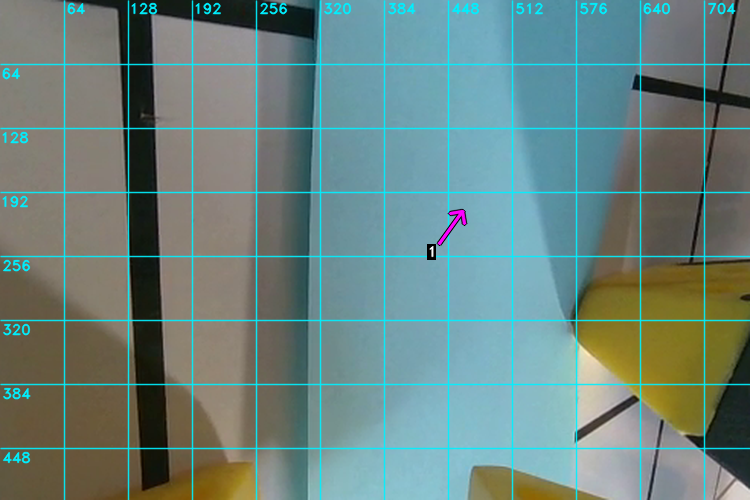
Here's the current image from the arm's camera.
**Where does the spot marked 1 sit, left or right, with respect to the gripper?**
right

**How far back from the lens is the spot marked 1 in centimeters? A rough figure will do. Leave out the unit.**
12

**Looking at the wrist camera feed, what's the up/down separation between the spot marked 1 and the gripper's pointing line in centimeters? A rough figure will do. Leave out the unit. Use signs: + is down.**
-3

